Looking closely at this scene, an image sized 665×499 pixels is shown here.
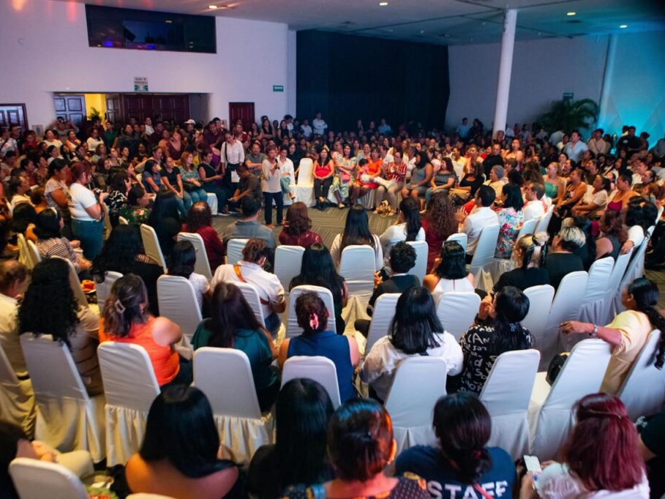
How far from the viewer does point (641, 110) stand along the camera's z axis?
48.7 ft

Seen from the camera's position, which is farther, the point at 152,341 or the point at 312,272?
the point at 312,272

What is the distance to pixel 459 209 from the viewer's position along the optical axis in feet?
23.5

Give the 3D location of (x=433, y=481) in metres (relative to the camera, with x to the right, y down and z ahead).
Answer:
(0.35, 0.81, 1.73)

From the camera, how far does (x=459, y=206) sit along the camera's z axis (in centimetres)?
737

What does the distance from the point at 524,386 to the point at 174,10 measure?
12.1m

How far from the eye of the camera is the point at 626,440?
173cm

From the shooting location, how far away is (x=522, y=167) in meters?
9.58

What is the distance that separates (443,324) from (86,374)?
2353mm

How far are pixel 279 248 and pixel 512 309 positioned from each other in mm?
2197

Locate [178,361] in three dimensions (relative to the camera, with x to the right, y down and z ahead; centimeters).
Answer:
(-96, 70, 304)

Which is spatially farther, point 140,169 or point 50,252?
point 140,169

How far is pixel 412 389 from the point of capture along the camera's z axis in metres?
2.52

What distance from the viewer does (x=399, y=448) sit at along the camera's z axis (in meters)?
2.73

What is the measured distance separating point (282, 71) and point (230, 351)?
1373 cm

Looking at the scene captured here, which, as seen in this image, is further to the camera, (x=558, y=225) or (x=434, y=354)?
(x=558, y=225)

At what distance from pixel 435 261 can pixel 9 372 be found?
12.4 feet

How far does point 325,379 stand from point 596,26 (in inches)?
586

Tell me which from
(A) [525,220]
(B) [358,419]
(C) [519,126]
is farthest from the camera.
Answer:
(C) [519,126]

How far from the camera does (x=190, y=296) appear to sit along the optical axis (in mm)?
3582

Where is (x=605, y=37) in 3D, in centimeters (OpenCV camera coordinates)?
(833, -647, 1516)

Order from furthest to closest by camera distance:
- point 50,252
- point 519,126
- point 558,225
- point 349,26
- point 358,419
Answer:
point 519,126 → point 349,26 → point 558,225 → point 50,252 → point 358,419

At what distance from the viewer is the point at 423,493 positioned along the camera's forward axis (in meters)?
1.59
